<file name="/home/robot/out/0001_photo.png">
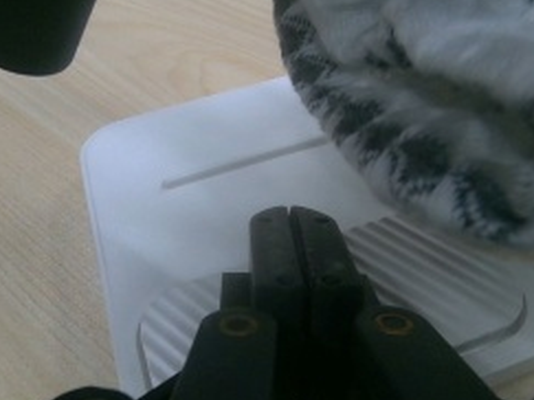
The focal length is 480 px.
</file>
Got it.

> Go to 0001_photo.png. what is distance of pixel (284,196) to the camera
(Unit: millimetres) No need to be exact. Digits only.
144
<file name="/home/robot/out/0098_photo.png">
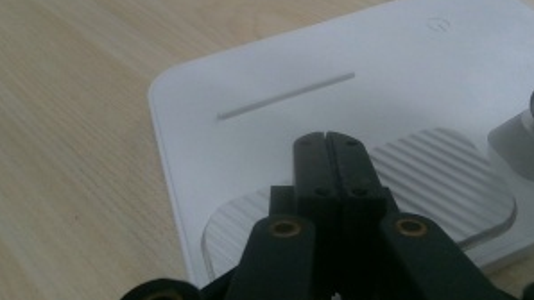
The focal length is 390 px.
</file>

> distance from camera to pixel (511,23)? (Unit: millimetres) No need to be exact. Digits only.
171
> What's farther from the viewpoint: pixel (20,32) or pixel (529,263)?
pixel (20,32)
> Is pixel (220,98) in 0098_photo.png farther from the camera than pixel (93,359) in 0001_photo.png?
yes
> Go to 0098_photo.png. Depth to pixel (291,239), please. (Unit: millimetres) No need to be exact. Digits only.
68
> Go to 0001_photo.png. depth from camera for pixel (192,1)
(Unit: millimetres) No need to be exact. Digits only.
247
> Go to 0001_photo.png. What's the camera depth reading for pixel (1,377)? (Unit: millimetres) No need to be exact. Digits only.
123
